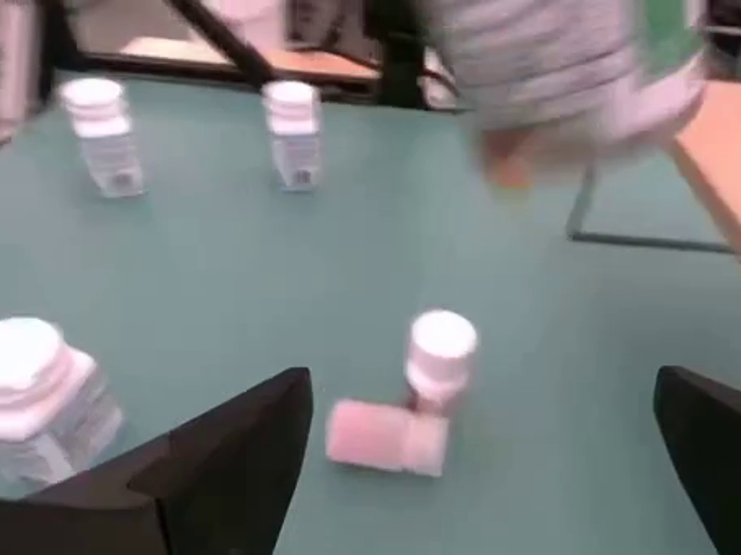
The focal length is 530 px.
Which is it for the small white bottle at [39, 407] to reach the white-capped bottle at [289, 98]: farther from the camera, or closer to it? Answer: farther
Keeping the white cap at [441, 345] where it is, which way must the white-capped bottle at [289, 98] be moved to reach it, right or left? Answer: right
To bring the small white bottle at [39, 407] over to the white-capped bottle at [289, 98], does the robot need to move it down or up in the image? Answer: up
To bring the small white bottle at [39, 407] to the white-capped bottle at [289, 98], should the robot move it toward the left or the right side of the image? Answer: right
Taking the white cap at [441, 345] as the starting point, is the white-capped bottle at [289, 98] up or down in the frame? Answer: up
Against the white-capped bottle at [289, 98], is the white cap at [441, 345] nearer to or farther from the camera? Reply closer or farther. Answer: closer
